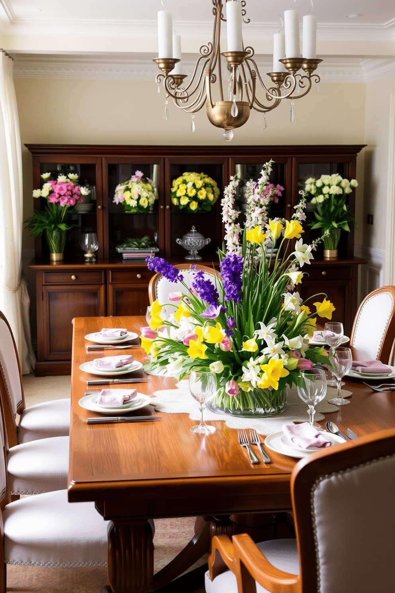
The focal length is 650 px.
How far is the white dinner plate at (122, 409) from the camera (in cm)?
207.2
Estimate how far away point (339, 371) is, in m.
2.174
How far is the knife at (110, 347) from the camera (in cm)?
291.4
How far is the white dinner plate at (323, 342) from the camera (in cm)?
296.1
